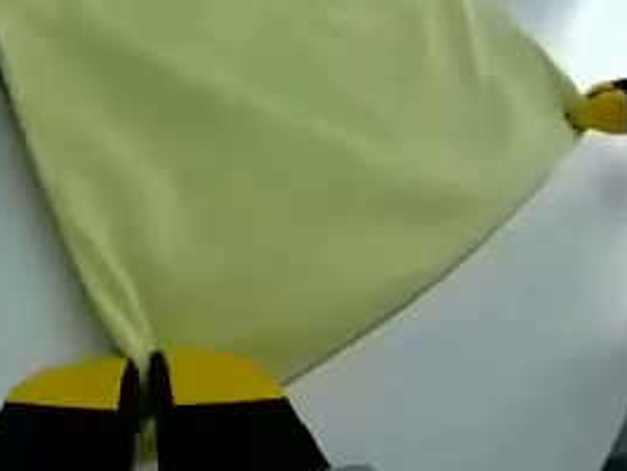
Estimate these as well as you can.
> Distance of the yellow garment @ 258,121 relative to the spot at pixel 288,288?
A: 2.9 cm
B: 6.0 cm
B
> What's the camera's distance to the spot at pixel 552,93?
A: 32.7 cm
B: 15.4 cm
A
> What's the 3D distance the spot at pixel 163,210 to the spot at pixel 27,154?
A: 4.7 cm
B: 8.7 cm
A
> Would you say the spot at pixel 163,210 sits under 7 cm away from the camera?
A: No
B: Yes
A
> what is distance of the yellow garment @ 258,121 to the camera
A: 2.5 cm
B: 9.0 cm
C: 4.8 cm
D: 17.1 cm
D
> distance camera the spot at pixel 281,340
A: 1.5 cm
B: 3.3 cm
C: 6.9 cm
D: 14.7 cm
D
